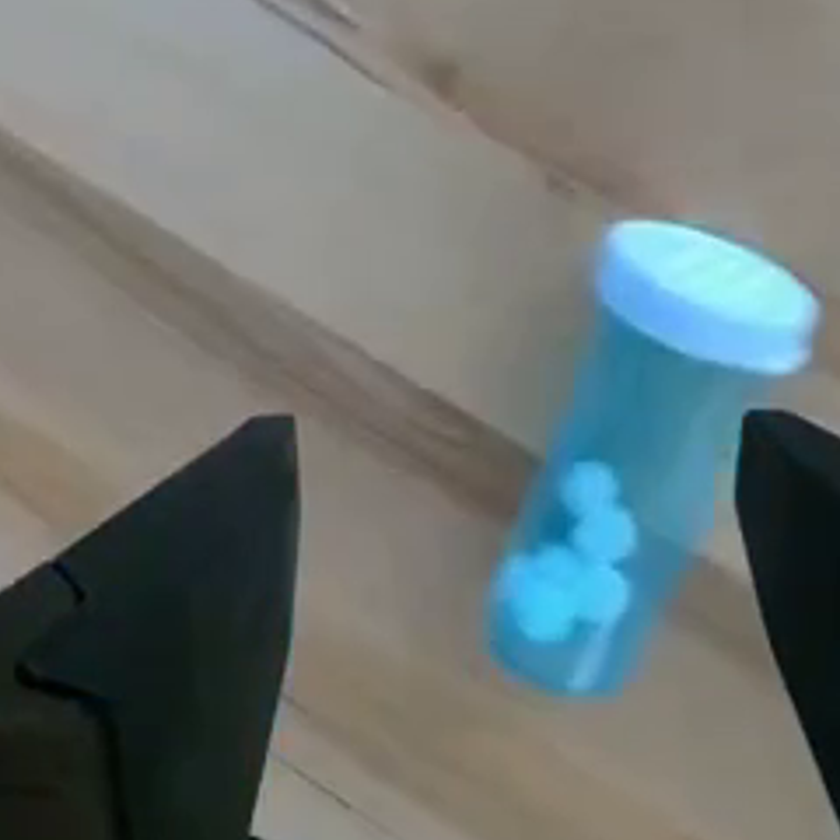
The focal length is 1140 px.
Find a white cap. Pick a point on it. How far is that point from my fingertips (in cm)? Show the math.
Where the fingertips would meet: pixel (538, 457), depth ≈ 10.9 cm
White cap: pixel (698, 292), depth ≈ 13.7 cm
Ahead = object depth − fingertip depth = 13.7 − 10.9 = 2.8 cm
Right of the fingertips ≈ 2.2 cm
Down from the fingertips ≈ -1.5 cm
Total distance = √(ahead² + right² + down²) = √(2.8² + 2.2² + (-1.5)²) = 3.9 cm
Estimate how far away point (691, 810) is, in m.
0.18
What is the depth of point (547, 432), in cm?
16.5
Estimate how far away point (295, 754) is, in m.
0.19
